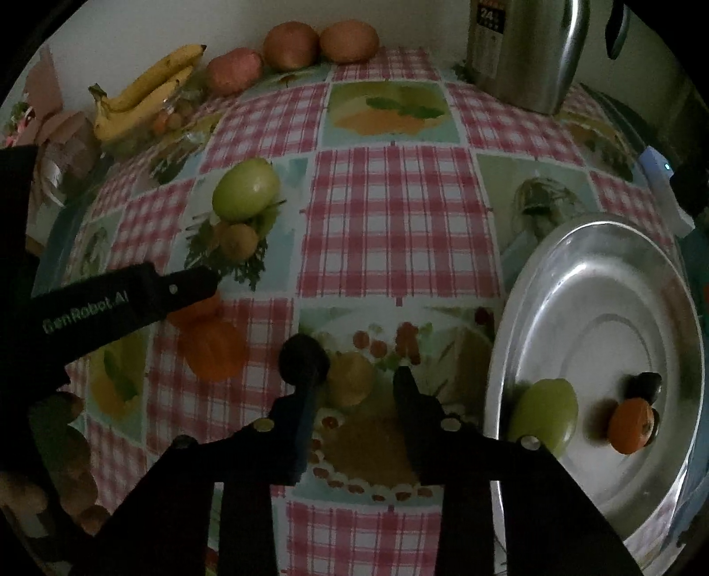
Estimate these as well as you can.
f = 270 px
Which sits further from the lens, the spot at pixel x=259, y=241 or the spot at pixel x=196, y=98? spot at pixel x=196, y=98
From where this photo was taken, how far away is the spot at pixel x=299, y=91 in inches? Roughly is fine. 9
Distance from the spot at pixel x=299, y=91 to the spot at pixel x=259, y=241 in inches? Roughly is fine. 8
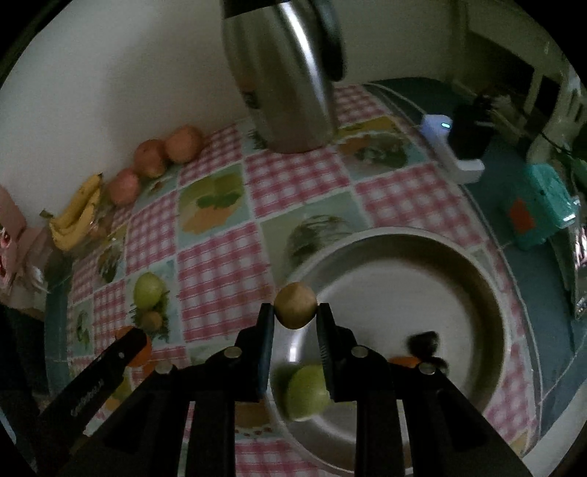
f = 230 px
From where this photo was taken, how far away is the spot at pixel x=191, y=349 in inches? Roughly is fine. 9
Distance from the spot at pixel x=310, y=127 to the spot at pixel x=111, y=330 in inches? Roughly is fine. 17
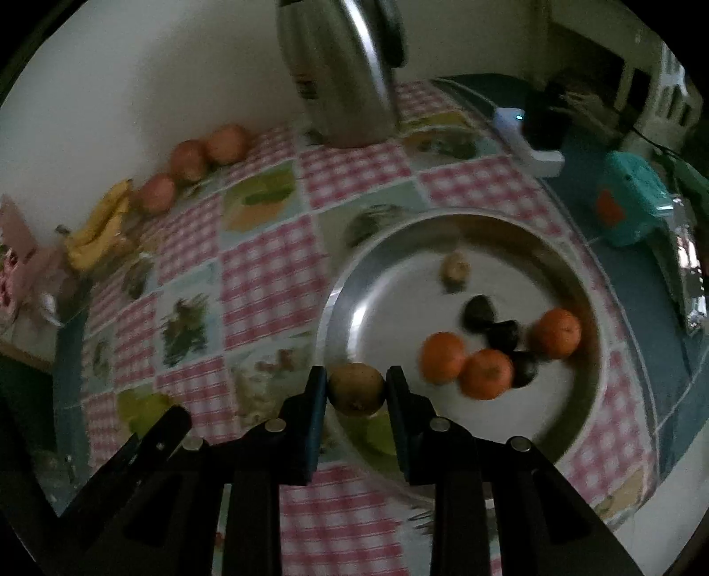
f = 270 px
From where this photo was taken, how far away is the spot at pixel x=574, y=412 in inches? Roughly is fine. 6
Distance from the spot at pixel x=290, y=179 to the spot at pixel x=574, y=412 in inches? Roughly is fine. 15
